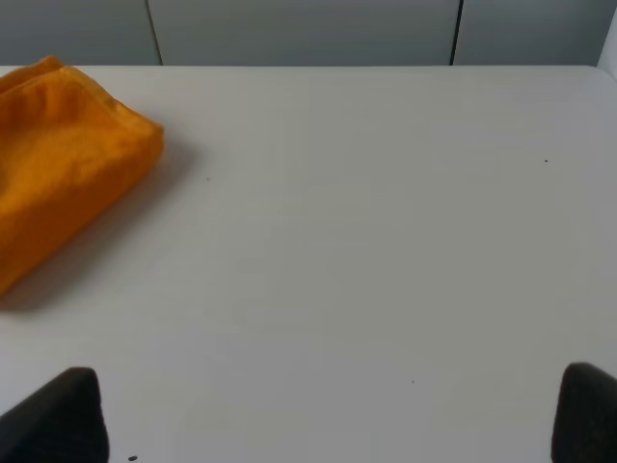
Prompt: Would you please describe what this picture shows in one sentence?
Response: An orange cloth lies at the left of a mostly bare, pale tabletop with a few small dark specks, with grey panels behind it and black gripper fingertips at the lower corners.

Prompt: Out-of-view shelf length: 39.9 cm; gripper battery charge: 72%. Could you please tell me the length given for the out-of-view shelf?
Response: The out-of-view shelf is given as 39.9 cm long.

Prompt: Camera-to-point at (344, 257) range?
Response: 47.6 cm

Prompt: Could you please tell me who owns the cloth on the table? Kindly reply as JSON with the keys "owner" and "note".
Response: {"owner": null, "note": "The photo doesn't show who owns the cloth, so I can't tell."}

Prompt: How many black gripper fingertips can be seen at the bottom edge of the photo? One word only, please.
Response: Two

